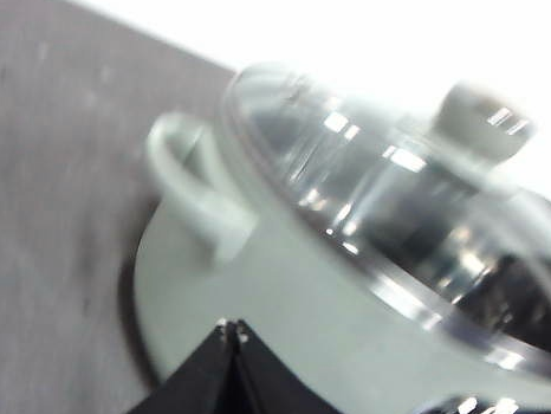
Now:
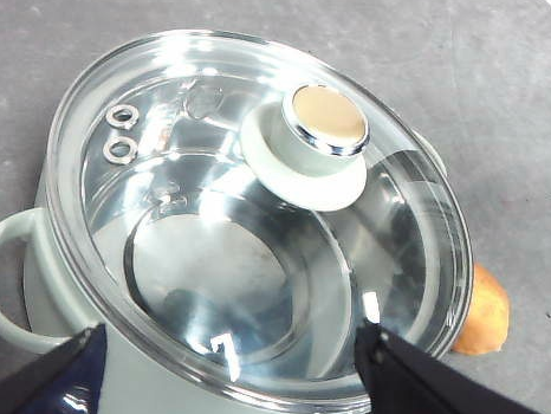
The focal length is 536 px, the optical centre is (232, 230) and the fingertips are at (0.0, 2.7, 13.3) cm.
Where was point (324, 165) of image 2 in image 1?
[492, 141]
